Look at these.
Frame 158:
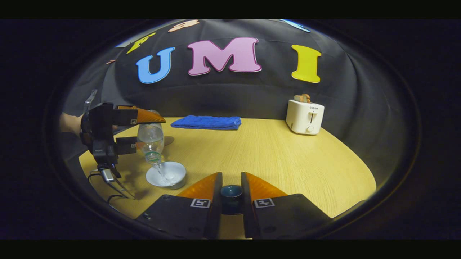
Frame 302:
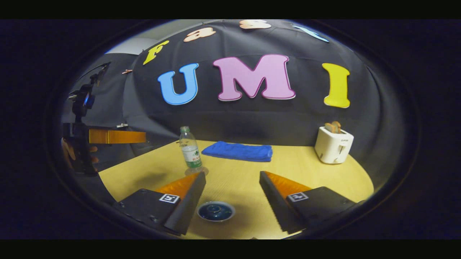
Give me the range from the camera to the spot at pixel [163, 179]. Roughly 369 millimetres.
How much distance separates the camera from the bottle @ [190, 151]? I'd say 370 millimetres.
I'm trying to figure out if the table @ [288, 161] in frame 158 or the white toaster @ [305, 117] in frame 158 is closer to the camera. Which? The table is the nearer one.
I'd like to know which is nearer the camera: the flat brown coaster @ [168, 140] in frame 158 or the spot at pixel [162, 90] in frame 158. The flat brown coaster @ [168, 140] in frame 158 is nearer.
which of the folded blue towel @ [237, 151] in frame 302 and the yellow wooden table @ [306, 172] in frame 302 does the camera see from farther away The farther one is the folded blue towel.
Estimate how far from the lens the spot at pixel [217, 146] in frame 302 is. Around 619 millimetres.
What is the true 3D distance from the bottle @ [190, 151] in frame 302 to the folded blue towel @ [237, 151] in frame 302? Somewhere around 256 millimetres.
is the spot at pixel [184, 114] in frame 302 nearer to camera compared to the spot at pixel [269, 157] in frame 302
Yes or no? No
